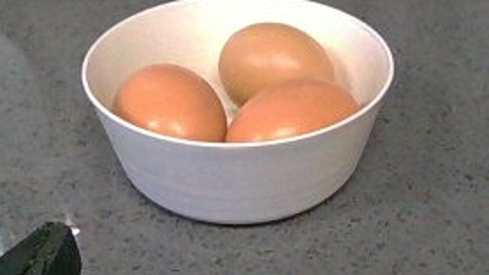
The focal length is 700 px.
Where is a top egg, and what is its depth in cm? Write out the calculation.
Position in the image: (270, 53)
Edges: (219, 72), (321, 44)
Size in pixels = √((321 − 219)² + (72 − 44)²) = 106 px
Actual size ≈ 4.4 cm
Distance from the camera = focal length × actual size ÷ size in pixels = 700 × 4.4 ÷ 106 = 29.1 cm
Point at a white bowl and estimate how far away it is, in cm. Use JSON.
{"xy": [266, 180], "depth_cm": 23.3}
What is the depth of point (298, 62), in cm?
28.3
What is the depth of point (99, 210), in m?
0.261
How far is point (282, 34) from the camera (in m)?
0.293
